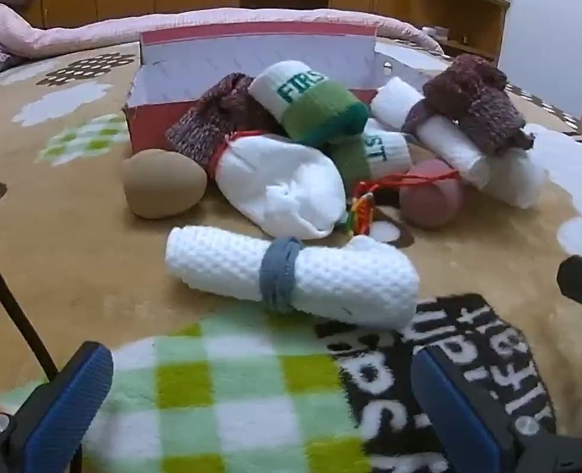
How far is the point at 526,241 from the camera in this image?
0.665ft

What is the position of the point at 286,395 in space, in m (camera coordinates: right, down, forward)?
(-0.001, 0.056, 0.120)

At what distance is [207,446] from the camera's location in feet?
0.34

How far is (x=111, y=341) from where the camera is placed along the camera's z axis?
13.3 cm

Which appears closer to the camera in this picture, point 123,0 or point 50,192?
point 50,192

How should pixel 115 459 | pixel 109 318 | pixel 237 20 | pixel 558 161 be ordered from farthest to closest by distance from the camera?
pixel 237 20
pixel 558 161
pixel 109 318
pixel 115 459

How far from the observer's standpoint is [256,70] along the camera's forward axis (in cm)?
37.9

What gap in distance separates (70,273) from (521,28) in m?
2.22

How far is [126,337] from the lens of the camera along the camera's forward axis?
136 millimetres

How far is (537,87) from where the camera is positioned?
1.47 m

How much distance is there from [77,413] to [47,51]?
1.20 m

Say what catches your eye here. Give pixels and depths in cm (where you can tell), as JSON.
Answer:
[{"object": "pink ball", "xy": [429, 193], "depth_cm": 19.4}, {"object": "tan ball", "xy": [163, 183], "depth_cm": 18.7}, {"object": "pink quilt", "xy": [220, 15], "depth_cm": 100.0}, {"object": "blue band", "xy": [281, 274]}]

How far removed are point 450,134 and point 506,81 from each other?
0.06 meters

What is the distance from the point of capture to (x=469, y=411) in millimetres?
73

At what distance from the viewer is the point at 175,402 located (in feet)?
0.38

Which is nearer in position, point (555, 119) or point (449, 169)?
point (449, 169)

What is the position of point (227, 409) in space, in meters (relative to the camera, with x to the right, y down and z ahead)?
(-0.021, 0.060, 0.114)

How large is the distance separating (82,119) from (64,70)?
44.6 cm
